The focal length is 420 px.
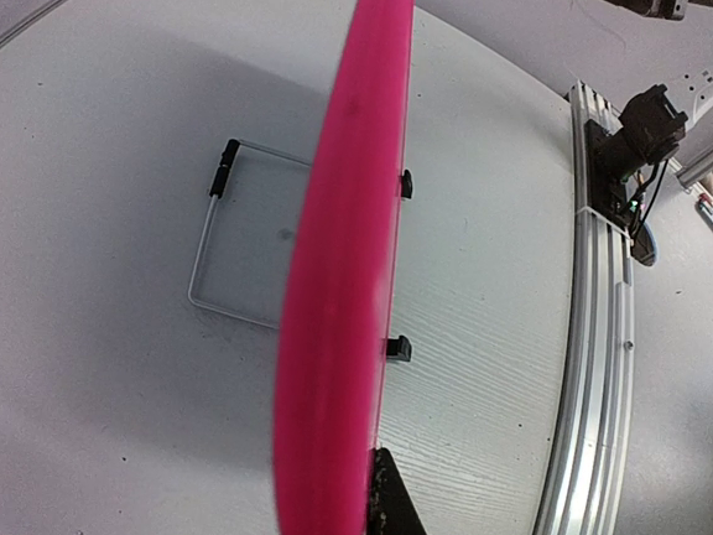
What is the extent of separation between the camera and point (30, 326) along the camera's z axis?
0.783ft

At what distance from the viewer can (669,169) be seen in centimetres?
66.0

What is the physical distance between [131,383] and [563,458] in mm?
365

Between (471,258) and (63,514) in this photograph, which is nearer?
(63,514)

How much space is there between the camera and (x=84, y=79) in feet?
1.084

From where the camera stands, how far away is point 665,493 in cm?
35.1

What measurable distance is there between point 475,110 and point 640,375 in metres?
0.386

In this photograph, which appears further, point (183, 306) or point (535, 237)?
point (535, 237)

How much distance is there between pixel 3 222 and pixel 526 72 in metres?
0.766

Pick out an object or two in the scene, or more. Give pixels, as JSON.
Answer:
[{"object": "blurred pink band", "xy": [338, 331]}, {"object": "wire stand", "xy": [224, 170]}]

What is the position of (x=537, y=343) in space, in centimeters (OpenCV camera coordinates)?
(17.6, 7.5, 38.1)

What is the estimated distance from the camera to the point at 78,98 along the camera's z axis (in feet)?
1.051

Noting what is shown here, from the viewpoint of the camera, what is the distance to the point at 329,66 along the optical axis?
443 millimetres

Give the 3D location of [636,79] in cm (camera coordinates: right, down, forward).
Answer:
(49.8, -32.6, 58.0)

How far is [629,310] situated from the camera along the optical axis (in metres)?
0.433

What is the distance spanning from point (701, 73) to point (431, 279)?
1.477ft

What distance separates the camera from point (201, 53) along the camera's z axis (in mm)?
390

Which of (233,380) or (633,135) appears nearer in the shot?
(233,380)
